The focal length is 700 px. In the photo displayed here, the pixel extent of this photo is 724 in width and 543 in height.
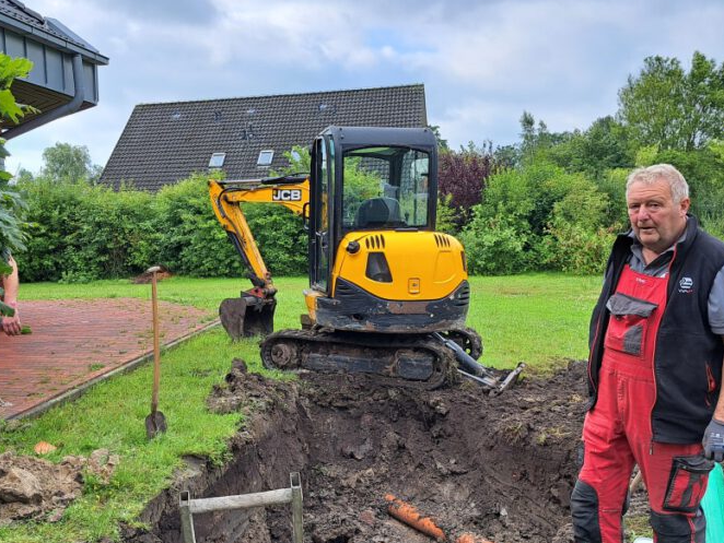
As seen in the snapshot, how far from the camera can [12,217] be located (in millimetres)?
2545

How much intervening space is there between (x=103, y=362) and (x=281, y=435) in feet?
8.13

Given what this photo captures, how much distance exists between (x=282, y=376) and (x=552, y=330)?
487 cm

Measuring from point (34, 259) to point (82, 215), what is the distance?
1827 millimetres

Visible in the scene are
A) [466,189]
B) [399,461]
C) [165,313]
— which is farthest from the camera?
[466,189]

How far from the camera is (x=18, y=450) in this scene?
4.51 metres

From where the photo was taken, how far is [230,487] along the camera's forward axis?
475cm

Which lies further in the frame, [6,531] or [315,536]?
[315,536]

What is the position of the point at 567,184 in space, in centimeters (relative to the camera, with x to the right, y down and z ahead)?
(566, -244, 2033)

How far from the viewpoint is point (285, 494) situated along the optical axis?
3.19m

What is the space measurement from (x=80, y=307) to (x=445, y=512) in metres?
8.67

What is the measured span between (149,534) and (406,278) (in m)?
4.34

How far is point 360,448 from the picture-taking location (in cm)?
673

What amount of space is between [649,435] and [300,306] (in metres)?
9.32

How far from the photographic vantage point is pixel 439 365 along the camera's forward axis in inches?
297

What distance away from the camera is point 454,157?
24791mm

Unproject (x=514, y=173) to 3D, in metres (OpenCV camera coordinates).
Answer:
(4.41, -2.89, 21.18)

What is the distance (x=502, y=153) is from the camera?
74.9 m

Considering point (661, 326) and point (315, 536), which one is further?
point (315, 536)

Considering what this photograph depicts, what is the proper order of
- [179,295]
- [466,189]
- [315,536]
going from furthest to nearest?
[466,189] > [179,295] > [315,536]

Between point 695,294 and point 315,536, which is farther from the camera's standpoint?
point 315,536

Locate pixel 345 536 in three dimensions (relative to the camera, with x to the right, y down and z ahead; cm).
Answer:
(-14, 204, 536)

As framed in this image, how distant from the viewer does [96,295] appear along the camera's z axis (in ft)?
47.1
